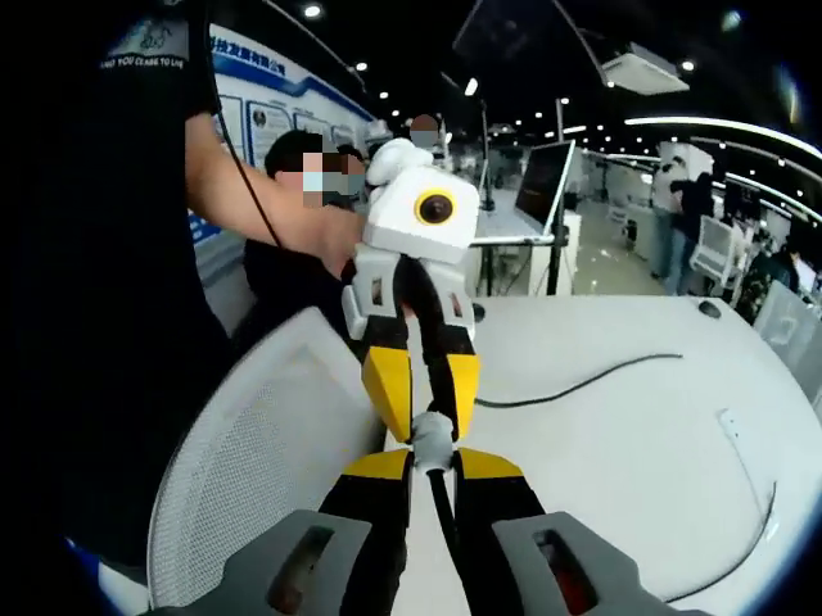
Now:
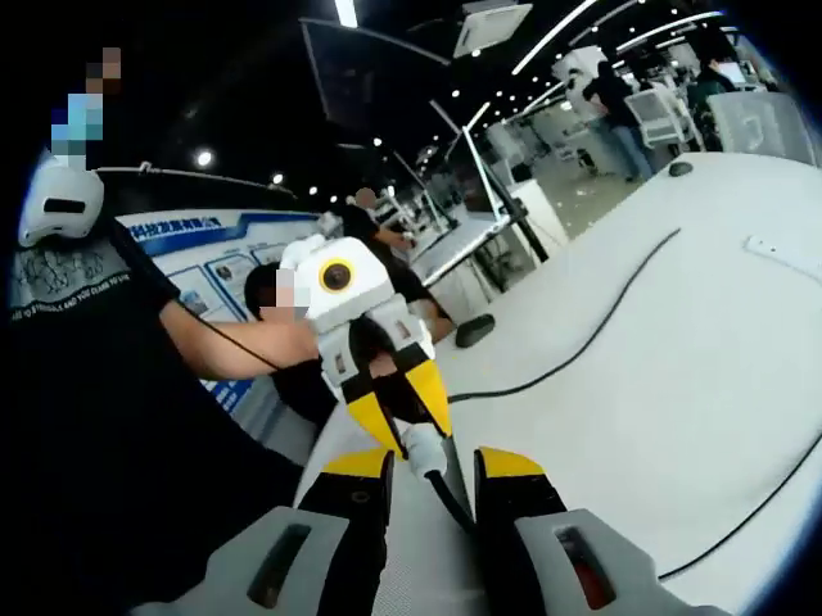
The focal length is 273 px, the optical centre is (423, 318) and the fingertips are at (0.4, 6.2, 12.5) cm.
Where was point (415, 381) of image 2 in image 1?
[455, 369]
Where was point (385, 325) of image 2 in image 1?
[439, 288]
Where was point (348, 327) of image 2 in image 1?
[397, 260]
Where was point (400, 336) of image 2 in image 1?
[451, 310]
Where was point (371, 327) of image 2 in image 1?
[423, 278]
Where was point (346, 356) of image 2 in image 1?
[386, 288]
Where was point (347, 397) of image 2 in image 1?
[371, 335]
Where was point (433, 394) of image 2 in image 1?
[466, 391]
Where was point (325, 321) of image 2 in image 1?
[384, 237]
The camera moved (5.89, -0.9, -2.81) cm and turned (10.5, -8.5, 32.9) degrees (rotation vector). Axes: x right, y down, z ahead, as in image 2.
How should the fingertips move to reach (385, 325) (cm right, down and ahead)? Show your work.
In image 1: (439, 288)
Lens distortion: small
Without the rotation = (439, 288) rotated by (-10.5, 8.5, -32.9) degrees = (473, 320)
Shift in x = 473 - 385 = 88 px
Pixels from centre = 473 - 423 = 50 px
Depth = (focal length * move right - pixels from centre * move ahead) / shift = (273 * 5.89 - 50 * (-2.81)) / 88 = (1607.97 - (-140.5)) / 88 = 1748.47 / 88 = 19.9 cm
Right of the camera = (x - centre x) * depth / focal length = (385 - 423) * 19.9 / 273 = -2.8 cm
Down from the camera = (y - centre y) * depth / focal length = (325 - 318) * 19.9 / 273 = 0.5 cm
Offset = (right, down, depth) - fingertips = (-2.8, 0.5, 19.9) - (0.4, 6.2, 12.5) = (-3.2, -5.7, 7.4) cm
Between the fingers? no
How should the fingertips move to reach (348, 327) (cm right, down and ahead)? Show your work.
In image 1: (397, 260)
Lens distortion: small
Without the rotation = (397, 260) rotated by (-10.5, 8.5, -32.9) degrees = (423, 320)
Shift in x = 423 - 348 = 75 px
Pixels from centre = 423 - 423 = 0 px
Depth = (focal length * move right - pixels from centre * move ahead) / shift = (273 * 5.89 - 0 * (-2.81)) / 75 = (1607.97 - 0) / 75 = 1607.97 / 75 = 21.4 cm
Right of the camera = (x - centre x) * depth / focal length = (348 - 423) * 21.4 / 273 = -5.9 cm
Down from the camera = (y - centre y) * depth / focal length = (327 - 318) * 21.4 / 273 = 0.7 cm
Offset = (right, down, depth) - fingertips = (-5.9, 0.7, 21.4) - (0.4, 6.2, 12.5) = (-6.3, -5.5, 8.9) cm
Between the fingers? no
